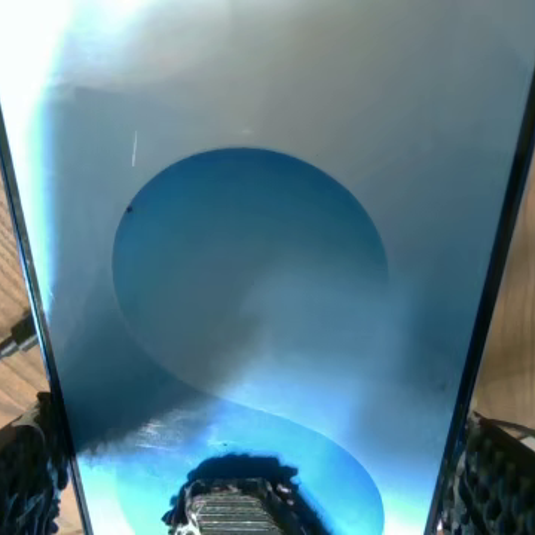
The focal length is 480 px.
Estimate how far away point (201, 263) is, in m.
0.08
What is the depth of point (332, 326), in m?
0.08
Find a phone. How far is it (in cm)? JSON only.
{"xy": [265, 150], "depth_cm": 7.0}
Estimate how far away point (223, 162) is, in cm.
7.1
